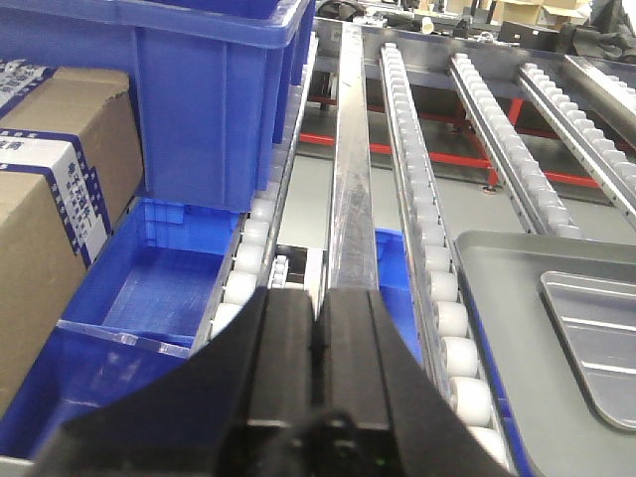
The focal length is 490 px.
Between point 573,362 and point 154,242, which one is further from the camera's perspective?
point 154,242

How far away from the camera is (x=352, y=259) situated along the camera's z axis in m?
0.41

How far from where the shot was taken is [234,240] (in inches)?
17.42

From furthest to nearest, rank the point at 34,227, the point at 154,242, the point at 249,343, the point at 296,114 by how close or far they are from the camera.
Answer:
the point at 154,242 → the point at 296,114 → the point at 34,227 → the point at 249,343

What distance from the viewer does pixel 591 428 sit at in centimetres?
31.5

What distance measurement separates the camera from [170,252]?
3.928ft

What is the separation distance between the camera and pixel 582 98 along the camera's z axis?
92.7cm

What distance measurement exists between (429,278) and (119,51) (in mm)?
303

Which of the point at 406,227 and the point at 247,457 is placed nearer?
the point at 247,457

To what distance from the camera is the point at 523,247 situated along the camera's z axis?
0.47 metres

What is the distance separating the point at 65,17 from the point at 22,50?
1.97 inches

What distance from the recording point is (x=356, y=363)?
8.9 centimetres

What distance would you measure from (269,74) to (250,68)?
0.048ft

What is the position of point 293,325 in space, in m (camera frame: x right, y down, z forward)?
(-0.003, 0.023, 0.102)

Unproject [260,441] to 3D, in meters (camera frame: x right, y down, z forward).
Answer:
(-0.007, 0.034, 0.074)

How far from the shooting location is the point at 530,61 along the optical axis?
1030 mm

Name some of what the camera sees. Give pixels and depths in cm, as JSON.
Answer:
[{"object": "cardboard carton", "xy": [50, 199], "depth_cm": 27.8}]

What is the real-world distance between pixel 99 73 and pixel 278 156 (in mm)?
226
